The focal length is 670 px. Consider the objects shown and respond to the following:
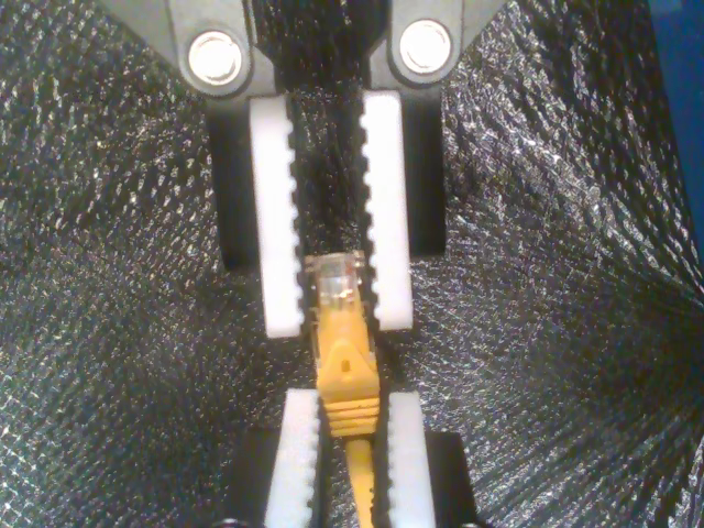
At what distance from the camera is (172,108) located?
412 mm

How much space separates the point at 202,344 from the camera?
0.401 metres

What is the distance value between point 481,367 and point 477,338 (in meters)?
0.018

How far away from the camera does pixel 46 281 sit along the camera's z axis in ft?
1.314

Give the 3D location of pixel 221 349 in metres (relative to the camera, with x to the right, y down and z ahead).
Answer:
(-0.083, 0.052, 0.401)

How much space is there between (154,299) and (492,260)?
20.6 cm

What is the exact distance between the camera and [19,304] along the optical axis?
39.8 cm

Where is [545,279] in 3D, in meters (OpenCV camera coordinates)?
(0.113, 0.011, 0.411)

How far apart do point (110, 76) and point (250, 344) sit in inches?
7.26

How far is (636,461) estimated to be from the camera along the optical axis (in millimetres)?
399

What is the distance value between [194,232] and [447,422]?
0.625 feet

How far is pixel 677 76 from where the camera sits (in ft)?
1.394

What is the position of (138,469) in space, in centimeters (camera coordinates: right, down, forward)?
(-12.9, 12.1, 39.3)

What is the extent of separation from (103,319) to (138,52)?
0.164 m

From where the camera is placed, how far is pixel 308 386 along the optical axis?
0.399 metres

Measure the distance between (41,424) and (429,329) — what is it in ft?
0.774

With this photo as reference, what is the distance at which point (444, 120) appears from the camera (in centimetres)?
41.4

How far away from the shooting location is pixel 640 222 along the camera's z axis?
0.416 m
